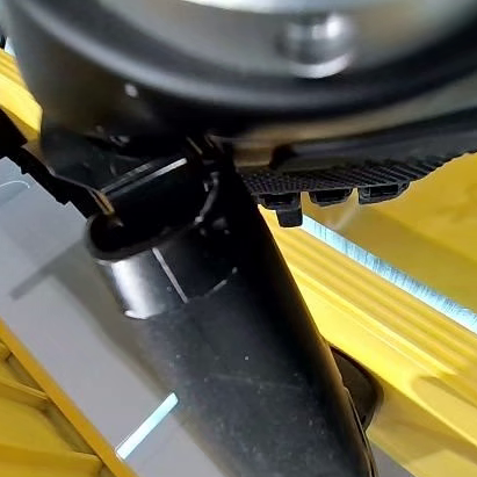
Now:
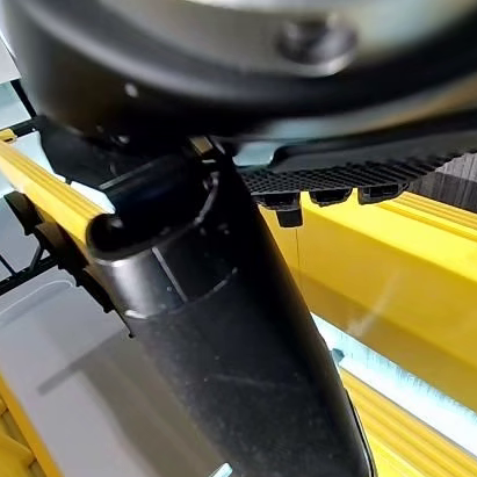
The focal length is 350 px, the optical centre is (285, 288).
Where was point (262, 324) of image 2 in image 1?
on the gripper
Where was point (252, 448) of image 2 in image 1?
on the gripper
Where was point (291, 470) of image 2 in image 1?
on the gripper
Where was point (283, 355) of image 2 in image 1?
on the gripper
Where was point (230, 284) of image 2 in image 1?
on the gripper
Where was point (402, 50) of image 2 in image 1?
on the gripper
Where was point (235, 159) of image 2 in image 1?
on the gripper
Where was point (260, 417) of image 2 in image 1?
on the gripper
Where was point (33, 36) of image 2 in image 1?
on the gripper
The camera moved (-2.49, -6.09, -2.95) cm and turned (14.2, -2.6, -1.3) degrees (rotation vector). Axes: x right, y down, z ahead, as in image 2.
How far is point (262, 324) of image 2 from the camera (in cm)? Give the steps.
Same point in image 1: it moves with the camera, so can't triangulate
Estimated depth ≈ 6.5 cm
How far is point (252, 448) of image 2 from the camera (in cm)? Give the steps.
Same point in image 1: it moves with the camera, so can't triangulate
Estimated depth ≈ 7.7 cm
